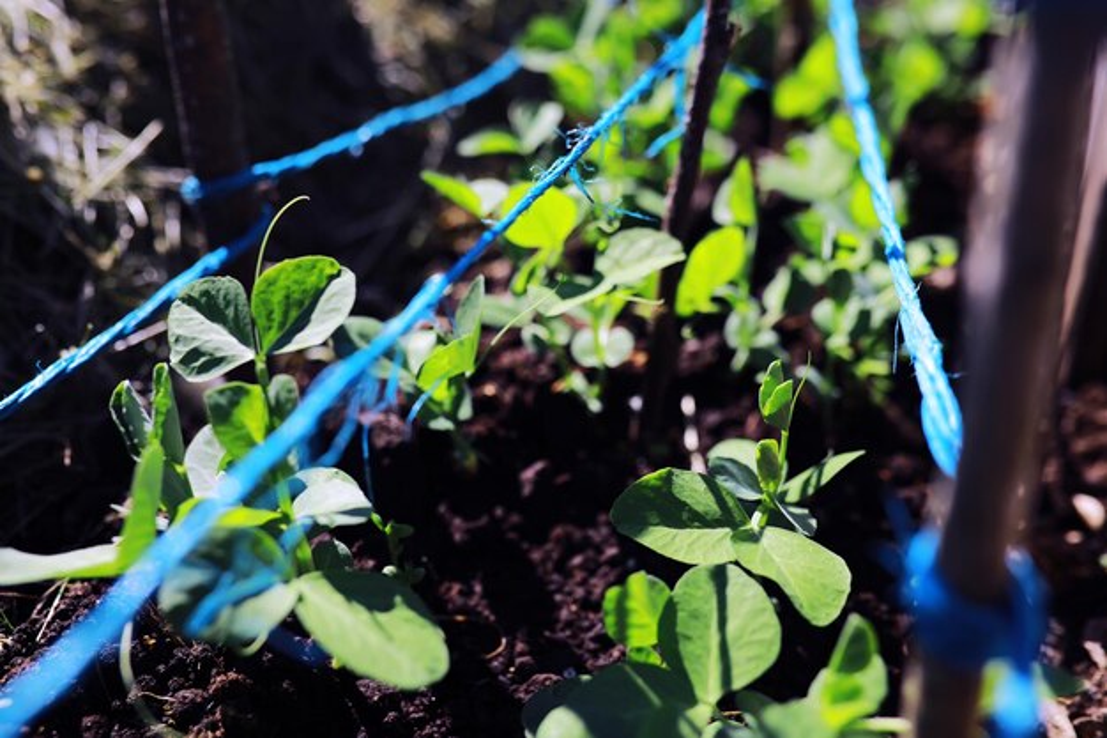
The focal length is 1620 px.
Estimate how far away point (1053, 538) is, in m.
0.55
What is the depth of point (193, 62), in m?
0.54
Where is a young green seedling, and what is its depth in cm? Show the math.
Location: (745, 512)
Edges: (649, 475), (847, 568)
Apparent size = sqrt((847 - 649)^2 + (568 - 475)^2) = 219 px
Real size ≈ 5.7 cm
Distance = focal length * real size / apparent size = 1620 * 5.7 / 219 = 42.2 cm
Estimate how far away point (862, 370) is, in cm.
53.9
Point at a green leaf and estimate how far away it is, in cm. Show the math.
Location: (374, 627)
Edges: (296, 581), (446, 669)
Apparent size = sqrt((446 - 296)^2 + (669 - 581)^2) = 174 px
Real size ≈ 4.1 cm
Distance = focal length * real size / apparent size = 1620 * 4.1 / 174 = 38.2 cm
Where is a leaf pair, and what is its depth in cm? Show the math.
Location: (320, 600)
Edges: (172, 572), (444, 646)
Apparent size = sqrt((444 - 172)^2 + (646 - 572)^2) = 282 px
Real size ≈ 6.6 cm
Distance = focal length * real size / apparent size = 1620 * 6.6 / 282 = 37.9 cm
